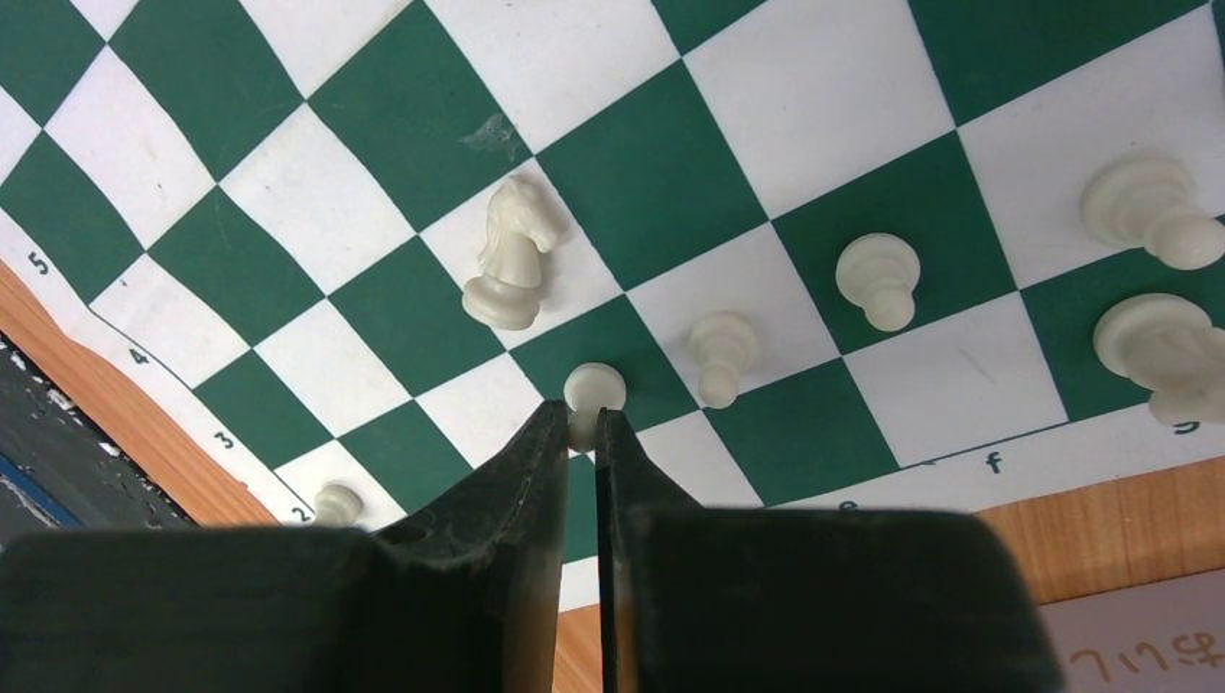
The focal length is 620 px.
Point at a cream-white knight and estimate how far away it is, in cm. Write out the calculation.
Location: (525, 230)
Opposite edges: (493, 325), (535, 189)
Size in pixels = √((535 - 493)² + (325 - 189)²) = 142 px
Actual size ≈ 3.1 cm
Depth = focal length × actual size / size in pixels = 620 × 3.1 / 142 = 13.5 cm
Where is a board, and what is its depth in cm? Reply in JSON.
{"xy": [262, 147], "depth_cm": 14.6}
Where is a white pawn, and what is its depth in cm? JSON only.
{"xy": [1141, 212], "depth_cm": 10.9}
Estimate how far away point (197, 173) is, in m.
0.155
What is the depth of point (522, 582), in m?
0.084
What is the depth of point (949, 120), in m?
0.112
